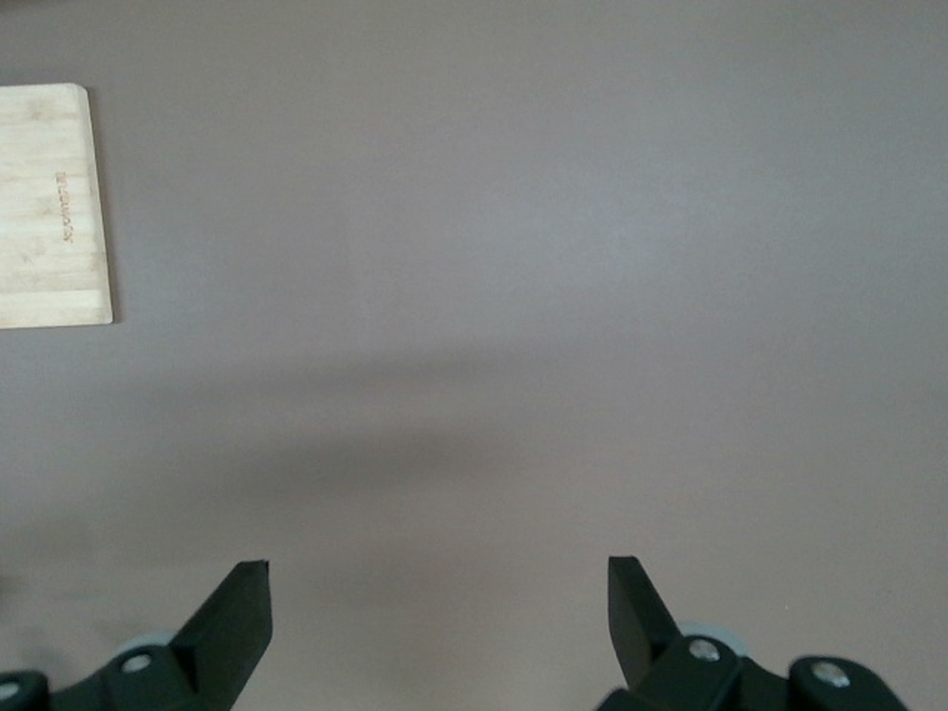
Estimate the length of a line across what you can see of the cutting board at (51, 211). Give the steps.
Real span: about 24.1 cm
Endpoints: (46, 85), (56, 324)
Span in the image = sqrt((56 - 46)^2 + (324 - 85)^2) = 239 px
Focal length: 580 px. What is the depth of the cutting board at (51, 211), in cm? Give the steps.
Depth = focal length * real span / span in the image = 580 * 24.1 / 239 = 58.5 cm
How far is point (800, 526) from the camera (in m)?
0.598
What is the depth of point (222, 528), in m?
0.631
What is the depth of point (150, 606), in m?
0.647
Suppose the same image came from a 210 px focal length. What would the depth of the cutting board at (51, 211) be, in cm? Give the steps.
Depth = focal length * real span / span in the image = 210 * 24.1 / 239 = 21.2 cm
